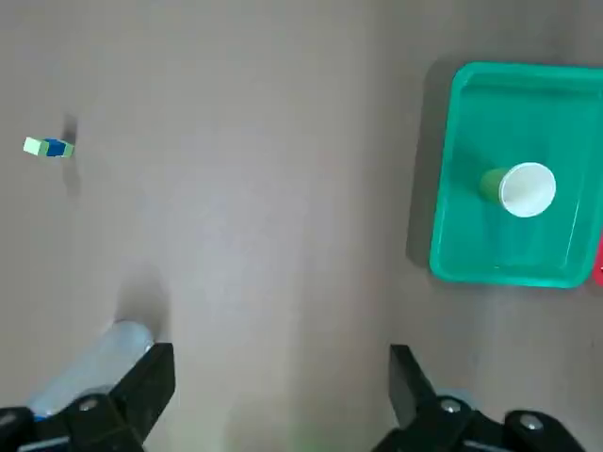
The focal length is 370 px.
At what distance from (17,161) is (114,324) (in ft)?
1.026

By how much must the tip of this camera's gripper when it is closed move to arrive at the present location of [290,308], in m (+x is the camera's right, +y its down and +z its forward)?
(-0.013, 0.083, 0.476)

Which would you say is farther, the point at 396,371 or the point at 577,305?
the point at 577,305

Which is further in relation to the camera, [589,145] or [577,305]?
[577,305]

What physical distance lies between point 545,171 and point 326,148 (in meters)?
0.305

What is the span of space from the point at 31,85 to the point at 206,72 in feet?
0.909

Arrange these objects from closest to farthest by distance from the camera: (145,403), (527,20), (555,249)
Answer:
(145,403), (527,20), (555,249)

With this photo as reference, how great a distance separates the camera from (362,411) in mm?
668

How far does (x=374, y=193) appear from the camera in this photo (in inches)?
23.26

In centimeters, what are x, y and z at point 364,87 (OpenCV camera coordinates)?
(9.4, -22.1, 55.9)

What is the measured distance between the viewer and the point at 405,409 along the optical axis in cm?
11.4

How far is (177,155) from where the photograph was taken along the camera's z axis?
0.585 m

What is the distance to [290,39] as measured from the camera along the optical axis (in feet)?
1.794

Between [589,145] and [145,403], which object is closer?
[145,403]

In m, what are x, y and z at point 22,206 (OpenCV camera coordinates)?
(-0.470, -0.041, 0.605)

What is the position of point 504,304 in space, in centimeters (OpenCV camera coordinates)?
(34.6, 12.6, 62.4)

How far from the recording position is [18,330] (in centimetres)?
64.9

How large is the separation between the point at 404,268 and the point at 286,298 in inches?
8.11

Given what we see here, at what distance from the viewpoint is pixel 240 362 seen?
2.146 feet

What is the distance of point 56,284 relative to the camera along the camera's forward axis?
0.631 meters

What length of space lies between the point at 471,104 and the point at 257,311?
481 mm

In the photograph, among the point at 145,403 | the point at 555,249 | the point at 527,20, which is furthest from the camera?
the point at 555,249

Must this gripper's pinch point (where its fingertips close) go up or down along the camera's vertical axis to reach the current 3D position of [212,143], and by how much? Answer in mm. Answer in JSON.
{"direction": "up", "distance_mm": 190}

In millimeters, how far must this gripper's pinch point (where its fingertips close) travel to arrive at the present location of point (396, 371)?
51

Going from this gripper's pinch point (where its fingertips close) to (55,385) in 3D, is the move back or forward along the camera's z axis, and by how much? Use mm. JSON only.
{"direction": "forward", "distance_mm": 276}

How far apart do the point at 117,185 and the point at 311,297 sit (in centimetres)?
37.1

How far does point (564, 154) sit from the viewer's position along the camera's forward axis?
57.1cm
